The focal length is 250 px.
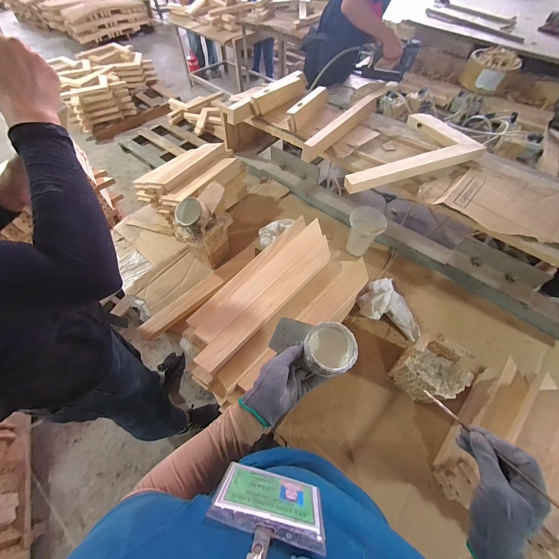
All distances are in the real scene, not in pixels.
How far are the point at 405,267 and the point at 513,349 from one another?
15.24 inches

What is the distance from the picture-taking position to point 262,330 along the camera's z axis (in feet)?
1.880

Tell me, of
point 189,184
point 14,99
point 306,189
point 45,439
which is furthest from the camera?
point 45,439

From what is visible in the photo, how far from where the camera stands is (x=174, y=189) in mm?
838

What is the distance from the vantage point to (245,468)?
0.921ft

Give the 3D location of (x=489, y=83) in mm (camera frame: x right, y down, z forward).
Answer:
(1095, -1021, 1327)

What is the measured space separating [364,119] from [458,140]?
0.318m

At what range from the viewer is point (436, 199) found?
0.681 m

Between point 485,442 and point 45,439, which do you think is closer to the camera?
point 485,442

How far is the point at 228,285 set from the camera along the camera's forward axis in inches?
24.71

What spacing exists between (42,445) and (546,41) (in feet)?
11.032

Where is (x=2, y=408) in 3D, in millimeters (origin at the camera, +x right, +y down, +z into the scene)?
(-519, 242, 477)

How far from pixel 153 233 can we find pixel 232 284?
0.540 metres

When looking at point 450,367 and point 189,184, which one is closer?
point 450,367

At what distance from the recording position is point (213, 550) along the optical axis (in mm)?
183

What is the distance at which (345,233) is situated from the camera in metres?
0.956

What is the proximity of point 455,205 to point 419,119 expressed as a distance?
48.2cm

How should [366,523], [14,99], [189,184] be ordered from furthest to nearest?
[189,184]
[14,99]
[366,523]

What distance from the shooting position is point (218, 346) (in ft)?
1.744

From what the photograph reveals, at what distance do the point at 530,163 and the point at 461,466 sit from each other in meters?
1.334

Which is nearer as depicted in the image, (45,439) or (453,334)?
(453,334)

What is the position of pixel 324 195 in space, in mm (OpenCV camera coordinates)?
(184, -342, 1039)

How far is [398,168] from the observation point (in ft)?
2.373
